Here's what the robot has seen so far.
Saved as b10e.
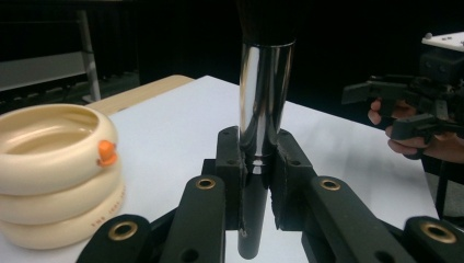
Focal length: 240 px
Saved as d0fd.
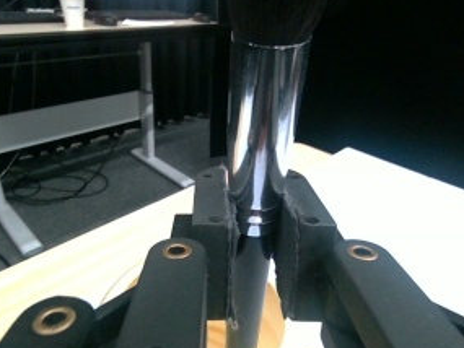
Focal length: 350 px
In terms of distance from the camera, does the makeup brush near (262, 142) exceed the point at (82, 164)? No
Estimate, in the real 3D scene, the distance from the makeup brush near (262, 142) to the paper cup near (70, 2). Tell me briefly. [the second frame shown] roughly 1.125 m
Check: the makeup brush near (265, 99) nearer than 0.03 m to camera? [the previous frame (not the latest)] No
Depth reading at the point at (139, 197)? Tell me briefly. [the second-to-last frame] Depth: 0.270 m.
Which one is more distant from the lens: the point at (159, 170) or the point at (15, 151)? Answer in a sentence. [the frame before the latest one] The point at (159, 170) is farther.
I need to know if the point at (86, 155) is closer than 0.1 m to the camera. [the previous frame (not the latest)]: No
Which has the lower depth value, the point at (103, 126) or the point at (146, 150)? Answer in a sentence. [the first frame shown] I'd say the point at (103, 126).
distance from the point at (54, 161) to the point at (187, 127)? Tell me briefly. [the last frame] About 0.809 m apart.
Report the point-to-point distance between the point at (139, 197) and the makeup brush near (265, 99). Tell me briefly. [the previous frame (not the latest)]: Best guess: 0.243 m.
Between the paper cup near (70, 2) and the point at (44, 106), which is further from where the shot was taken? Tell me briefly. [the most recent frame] Farther: the point at (44, 106)
